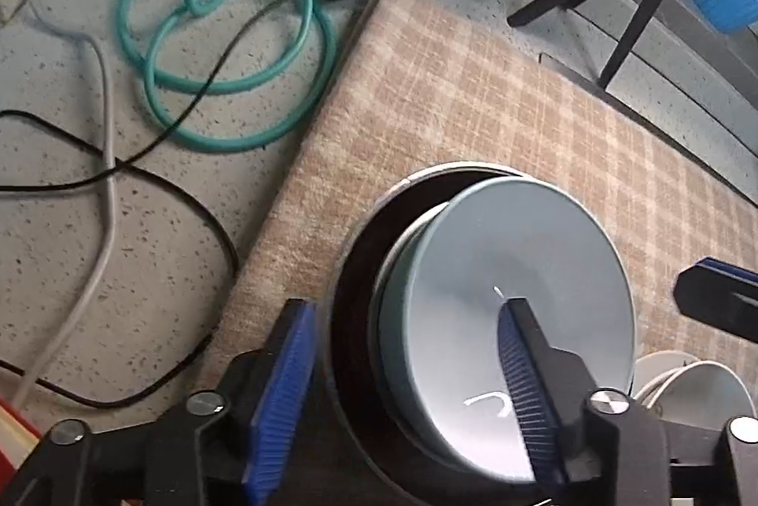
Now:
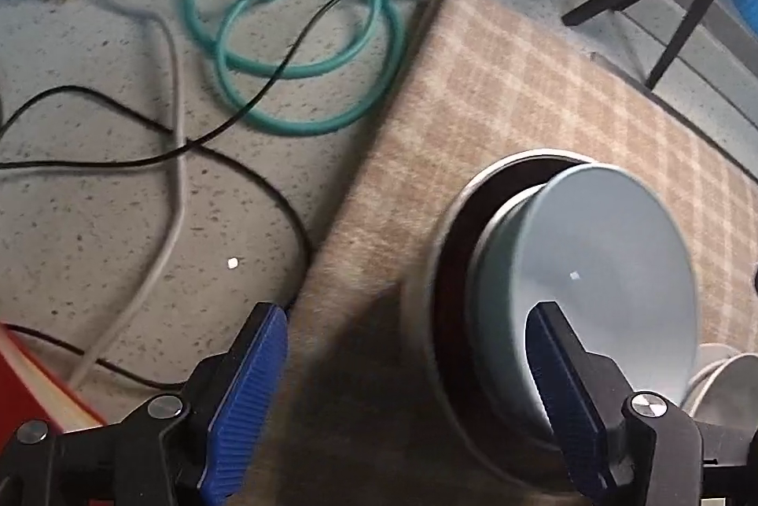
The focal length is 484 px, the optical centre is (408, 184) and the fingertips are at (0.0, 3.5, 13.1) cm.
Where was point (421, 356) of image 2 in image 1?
[324, 378]
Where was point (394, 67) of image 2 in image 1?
[325, 78]
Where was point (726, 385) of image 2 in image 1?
[680, 393]
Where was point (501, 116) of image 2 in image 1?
[433, 124]
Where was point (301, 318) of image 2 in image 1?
[223, 338]
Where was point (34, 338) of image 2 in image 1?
out of view
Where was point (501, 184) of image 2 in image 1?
[414, 198]
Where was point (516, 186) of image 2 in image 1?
[431, 201]
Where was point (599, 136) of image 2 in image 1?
[541, 140]
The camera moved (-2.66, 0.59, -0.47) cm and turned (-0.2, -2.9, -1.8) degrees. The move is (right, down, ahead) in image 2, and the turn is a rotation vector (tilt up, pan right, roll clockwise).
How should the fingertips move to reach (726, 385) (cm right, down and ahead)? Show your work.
In image 1: (680, 393)
Lens distortion: too large to triangulate
Estimated depth ≈ 24.1 cm
Right of the camera ≈ 20.4 cm
Down from the camera ≈ 12.8 cm
Offset = (right, down, depth) − fingertips = (20.4, 12.8, 24.1) − (0.0, 3.5, 13.1) = (20.4, 9.3, 11.0) cm
Would closing now pinch that exact spot? no
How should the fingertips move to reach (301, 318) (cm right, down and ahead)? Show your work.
In image 1: (223, 338)
Lens distortion: too large to triangulate
Estimated depth ≈ 20.4 cm
Right of the camera ≈ -4.7 cm
Down from the camera ≈ 5.9 cm
Offset = (right, down, depth) − fingertips = (-4.7, 5.9, 20.4) − (0.0, 3.5, 13.1) = (-4.7, 2.4, 7.3) cm
Would closing now pinch that exact spot? no
